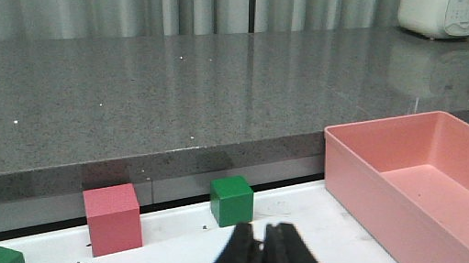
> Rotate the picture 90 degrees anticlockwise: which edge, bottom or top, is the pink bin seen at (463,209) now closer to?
top
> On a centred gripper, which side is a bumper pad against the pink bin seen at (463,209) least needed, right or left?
left
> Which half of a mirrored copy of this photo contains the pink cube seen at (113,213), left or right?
right
